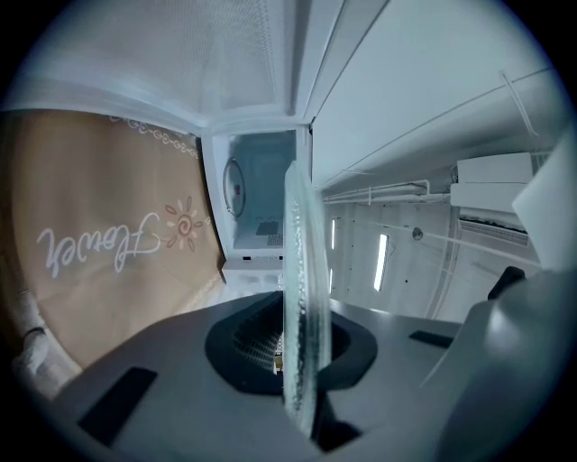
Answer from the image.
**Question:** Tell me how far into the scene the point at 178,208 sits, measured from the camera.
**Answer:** The z-distance from the camera to the point at 178,208 is 0.208 metres.

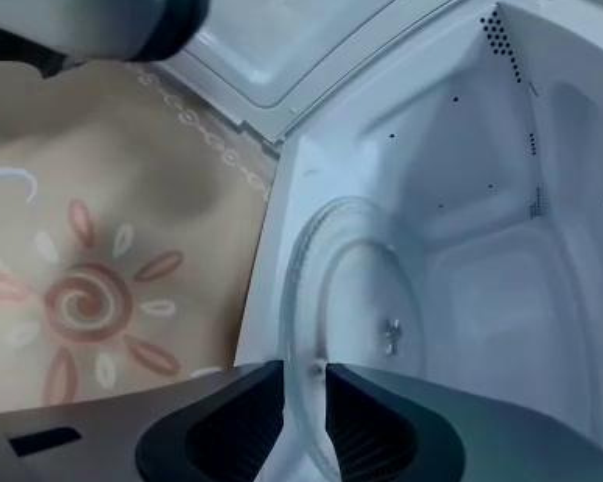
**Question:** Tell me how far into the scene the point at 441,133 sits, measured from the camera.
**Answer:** The z-distance from the camera to the point at 441,133 is 0.179 metres.

